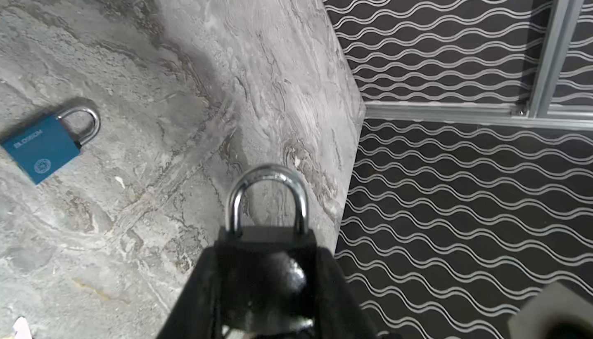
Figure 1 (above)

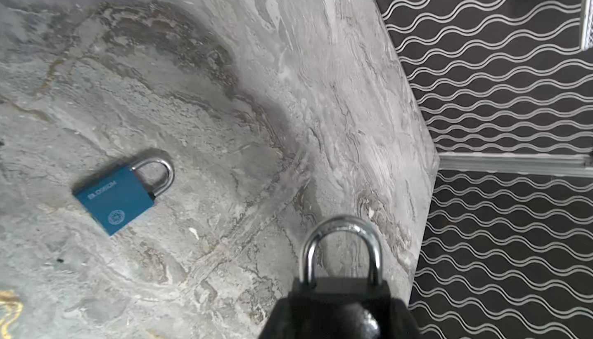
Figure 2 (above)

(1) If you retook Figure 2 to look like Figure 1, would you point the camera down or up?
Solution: down
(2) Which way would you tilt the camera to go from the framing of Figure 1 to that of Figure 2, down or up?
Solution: up
